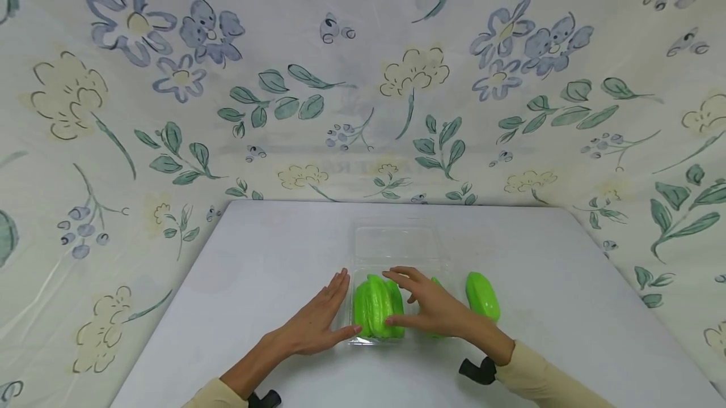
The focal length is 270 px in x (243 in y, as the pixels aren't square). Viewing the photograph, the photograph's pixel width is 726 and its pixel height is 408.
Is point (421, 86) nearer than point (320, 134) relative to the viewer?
Yes

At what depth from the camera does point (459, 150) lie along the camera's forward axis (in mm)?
659

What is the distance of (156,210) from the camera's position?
52.1 centimetres

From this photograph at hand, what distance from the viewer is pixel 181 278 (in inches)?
23.06

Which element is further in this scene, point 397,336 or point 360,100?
point 360,100

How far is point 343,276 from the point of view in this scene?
0.527 meters

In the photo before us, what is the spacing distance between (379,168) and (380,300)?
36.4 centimetres

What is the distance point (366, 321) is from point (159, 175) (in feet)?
1.635

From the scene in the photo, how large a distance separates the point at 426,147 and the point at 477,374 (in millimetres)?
496

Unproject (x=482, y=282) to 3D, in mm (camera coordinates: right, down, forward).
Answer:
(228, 177, 550)

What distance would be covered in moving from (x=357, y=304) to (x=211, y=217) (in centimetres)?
46.5

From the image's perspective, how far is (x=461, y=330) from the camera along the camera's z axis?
38.1cm

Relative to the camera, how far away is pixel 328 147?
0.645m

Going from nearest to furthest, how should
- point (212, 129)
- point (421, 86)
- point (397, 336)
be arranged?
point (397, 336) < point (421, 86) < point (212, 129)

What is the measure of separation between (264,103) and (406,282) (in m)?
0.483

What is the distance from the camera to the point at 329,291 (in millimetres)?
502

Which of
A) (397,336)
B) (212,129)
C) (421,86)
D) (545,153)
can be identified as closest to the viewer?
(397,336)

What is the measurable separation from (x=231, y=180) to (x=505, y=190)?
0.745 m

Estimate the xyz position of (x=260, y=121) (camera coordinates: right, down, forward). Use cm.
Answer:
(-24.0, -20.1, 59.0)

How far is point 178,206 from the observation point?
58.3 cm

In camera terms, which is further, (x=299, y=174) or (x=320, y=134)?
(x=299, y=174)

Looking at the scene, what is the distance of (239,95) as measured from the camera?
54.5 cm

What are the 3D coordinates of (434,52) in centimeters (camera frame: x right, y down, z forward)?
(11.5, -30.5, 48.7)
